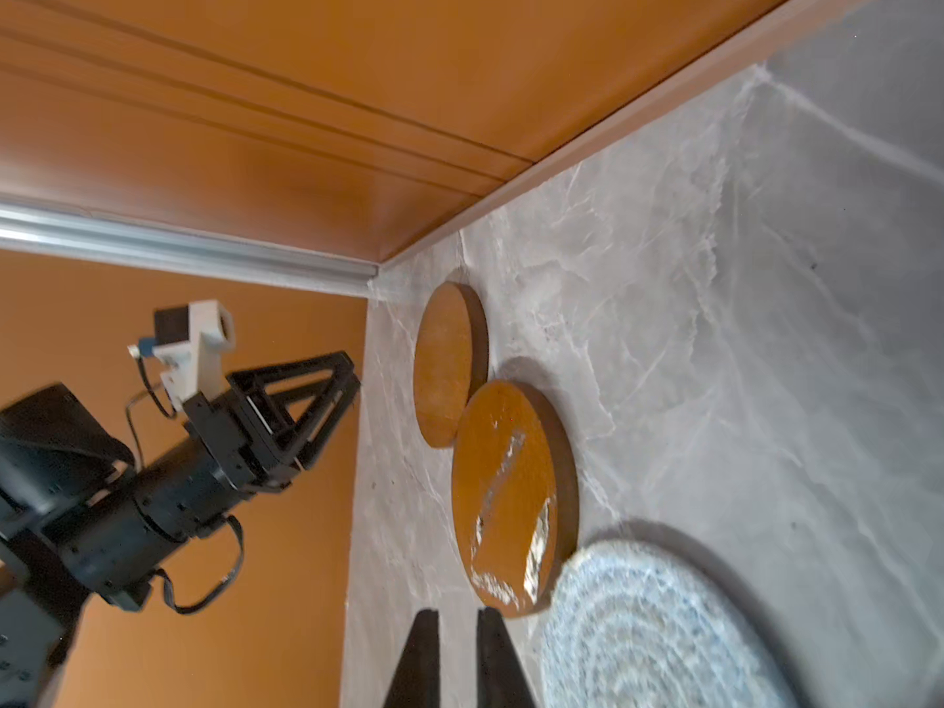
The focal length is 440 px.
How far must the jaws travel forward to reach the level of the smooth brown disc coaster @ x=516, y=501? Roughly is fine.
10 cm
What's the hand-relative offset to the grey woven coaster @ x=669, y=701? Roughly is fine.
right: 6 cm, down: 5 cm, forward: 1 cm
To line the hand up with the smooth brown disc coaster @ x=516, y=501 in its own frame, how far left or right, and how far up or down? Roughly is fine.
right: 3 cm, down: 6 cm
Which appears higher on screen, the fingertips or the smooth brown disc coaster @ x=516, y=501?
the smooth brown disc coaster @ x=516, y=501
